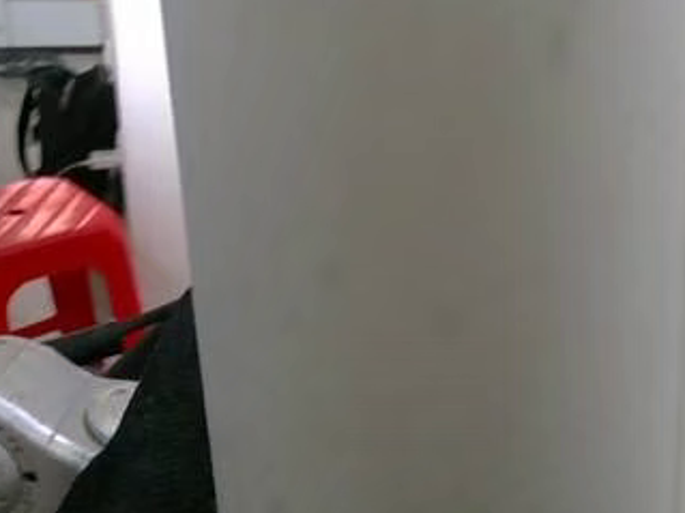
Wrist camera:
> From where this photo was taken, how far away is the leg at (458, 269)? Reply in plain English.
Depth: 2.3 in.
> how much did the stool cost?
Can't tell from a photo
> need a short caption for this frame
Pale surface blocking most of view
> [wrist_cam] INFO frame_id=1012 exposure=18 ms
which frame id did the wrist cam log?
The wrist cam logged frame id 1012.
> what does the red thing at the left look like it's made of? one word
Plastic
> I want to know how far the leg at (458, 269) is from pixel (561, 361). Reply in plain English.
Roughly 0.4 in in a straight line.
